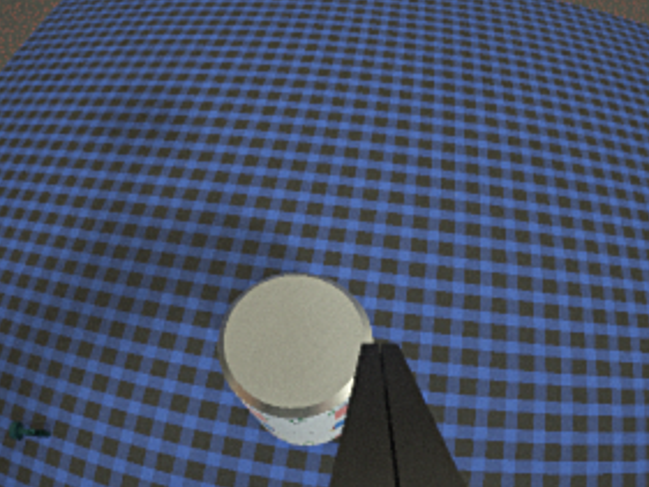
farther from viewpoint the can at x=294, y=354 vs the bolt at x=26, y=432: the bolt
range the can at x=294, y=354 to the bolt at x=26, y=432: 0.232 m
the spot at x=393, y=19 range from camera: 0.534 m
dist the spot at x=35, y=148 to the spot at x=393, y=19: 0.434 m
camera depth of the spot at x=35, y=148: 0.441 m
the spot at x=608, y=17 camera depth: 0.561 m
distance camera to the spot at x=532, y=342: 0.327 m
